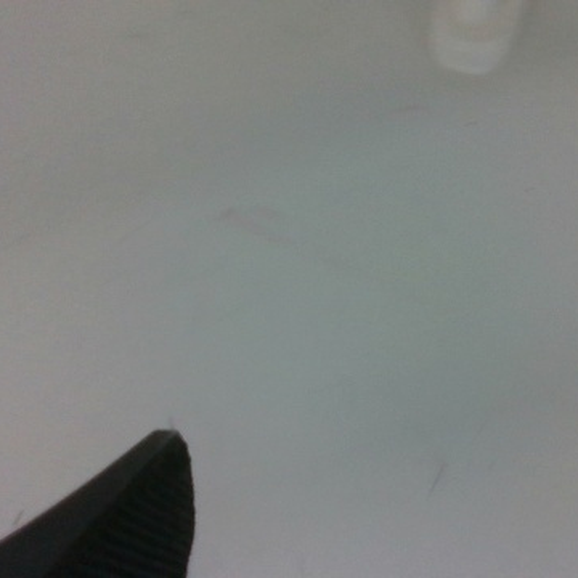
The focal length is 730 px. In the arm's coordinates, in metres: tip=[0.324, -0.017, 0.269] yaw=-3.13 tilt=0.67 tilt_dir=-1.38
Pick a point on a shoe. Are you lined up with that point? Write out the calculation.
Shoe: pixel (474, 34)
Where the gripper would land if lowered straight down: (452, 505)
Error right in the image ≈ 0.019 m
Error up in the image ≈ 0.264 m
Image right, in the arm's axes = (cos(yaw), sin(yaw)) = (cos(-3.13), sin(-3.13)) = (-1.000, -0.012)
Image up, in the arm's axes = (-sin(yaw), cos(yaw)) = (0.012, -1.000)
Move = error right × image right + error up × image up = 0.019 × (-1.000, -0.012) + 0.264 × (0.012, -1.000) = (-0.016, -0.264) m
Goal = tip + move = (0.324, -0.017) + (-0.016, -0.264) = (0.308, -0.281) m
Length of the move = √((-0.016)² + (-0.264)²) = 0.264 m
Lined up (within 0.02 m)? 0.264 ≥ 0.02, so no
